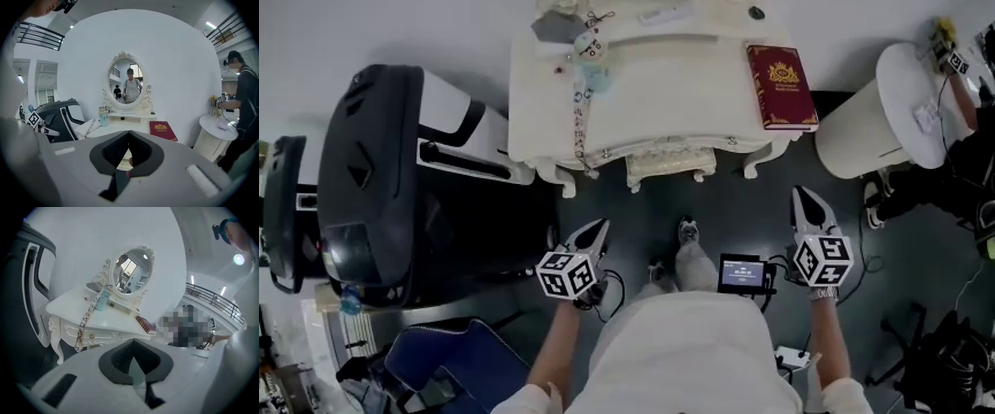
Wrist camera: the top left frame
Can you measure the small pale blue bottle at 103,115 to the spot at 162,49 (centimetres)? Tell me briefly.
=> About 100.7 centimeters apart.
Find the depth of the small pale blue bottle at 103,115. Use centimetres. Tell me briefly.
=> 58.8 centimeters from the camera.
the depth at the spot at 151,122 (centimetres)? Tell me briefly.
=> About 55.9 centimeters.
Is the spot at 87,132 farther from the camera than the spot at 162,49, or is it the other way around? Answer in a sentence.
=> The spot at 162,49 is further.
Determine the distance from the spot at 178,101 to the spot at 178,72. Use centimetres. Answer in a sentence.
=> I get 33.1 centimeters.
Find the real distance, not the image one, between the spot at 162,103 and the spot at 151,122. Use centimetres. Tell me briefly.
=> Estimated: 26.2 centimeters.
please estimate depth for the spot at 162,103
Use centimetres. Tell me briefly.
=> About 65.5 centimeters from the camera.
What's the length of the vector from the spot at 156,67 to the spot at 87,132 (centimetres)? Answer in a sentence.
=> It comes to 98.0 centimeters.
